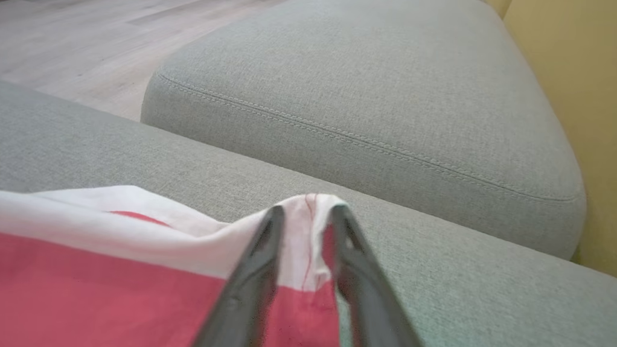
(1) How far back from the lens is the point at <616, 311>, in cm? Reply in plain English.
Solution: Estimated at 15.6 cm.
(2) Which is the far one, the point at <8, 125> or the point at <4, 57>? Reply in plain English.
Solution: The point at <4, 57> sits farther back.
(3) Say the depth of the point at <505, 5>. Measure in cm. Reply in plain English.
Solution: The camera is 107.3 cm from the point at <505, 5>.
